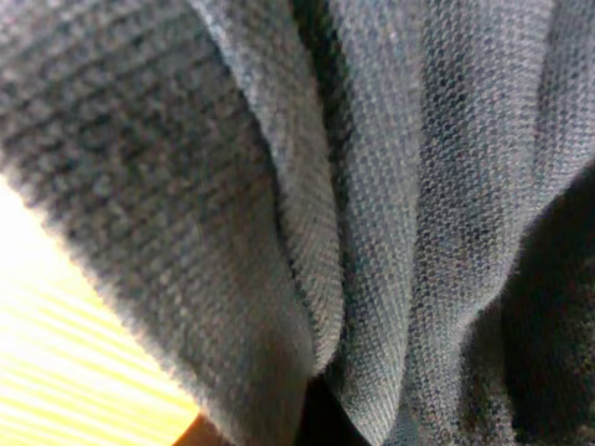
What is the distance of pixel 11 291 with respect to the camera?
8.5cm

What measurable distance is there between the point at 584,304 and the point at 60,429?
0.486ft

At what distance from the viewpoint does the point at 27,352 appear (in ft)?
0.32

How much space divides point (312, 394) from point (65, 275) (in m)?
0.06

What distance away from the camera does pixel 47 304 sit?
87mm

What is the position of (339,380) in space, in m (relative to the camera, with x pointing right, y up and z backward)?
(0.010, -0.037, -0.094)

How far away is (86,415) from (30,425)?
19 millimetres

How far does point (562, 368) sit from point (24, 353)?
138 mm

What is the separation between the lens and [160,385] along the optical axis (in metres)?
0.10

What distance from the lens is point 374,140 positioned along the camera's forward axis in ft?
0.22

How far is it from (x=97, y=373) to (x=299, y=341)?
0.06 meters

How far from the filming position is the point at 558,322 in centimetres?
10.5

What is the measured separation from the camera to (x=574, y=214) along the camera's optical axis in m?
0.10

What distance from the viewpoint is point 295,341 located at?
73mm

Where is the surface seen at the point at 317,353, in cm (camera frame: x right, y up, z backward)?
(0.4, -2.6, -8.1)

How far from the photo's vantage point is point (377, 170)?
2.80 inches

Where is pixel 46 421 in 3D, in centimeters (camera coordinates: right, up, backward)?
(-7.4, -5.9, -11.4)
